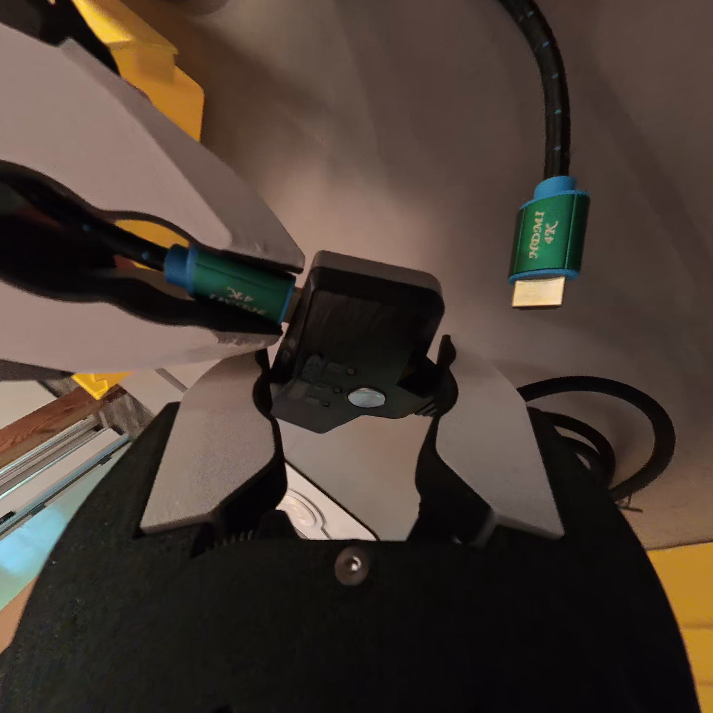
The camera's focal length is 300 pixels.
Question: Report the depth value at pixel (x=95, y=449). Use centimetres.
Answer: 334.6 centimetres

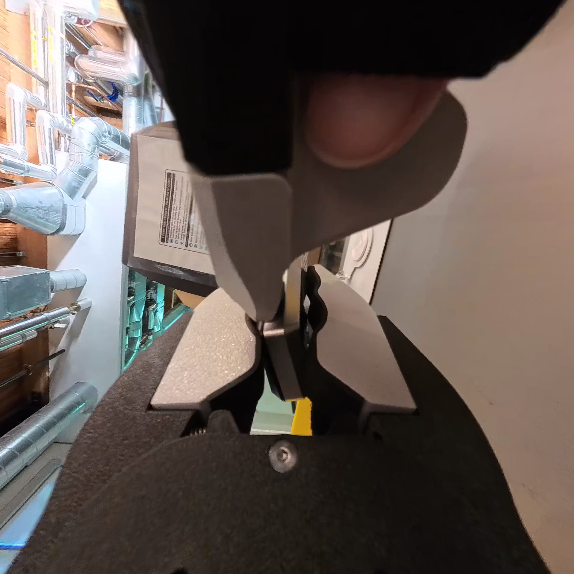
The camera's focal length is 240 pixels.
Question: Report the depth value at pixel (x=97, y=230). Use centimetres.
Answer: 253.1 centimetres

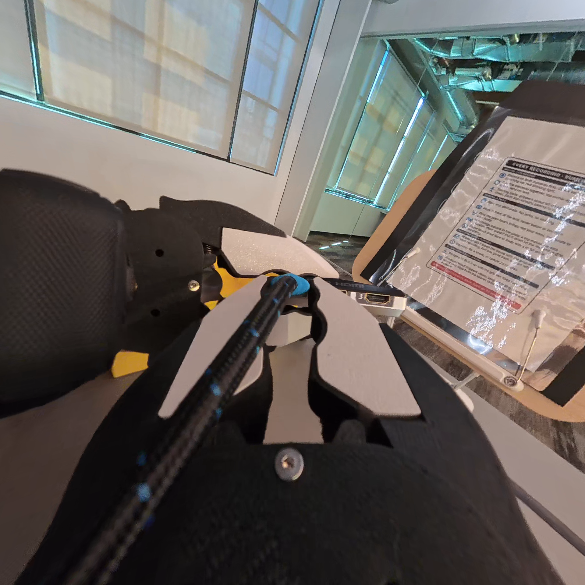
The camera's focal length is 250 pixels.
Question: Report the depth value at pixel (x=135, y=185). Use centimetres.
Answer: 235.9 centimetres

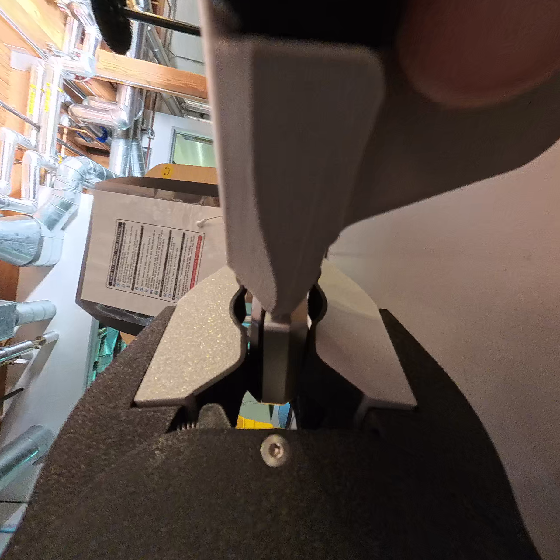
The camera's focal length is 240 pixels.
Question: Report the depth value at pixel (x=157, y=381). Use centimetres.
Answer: 6.6 centimetres

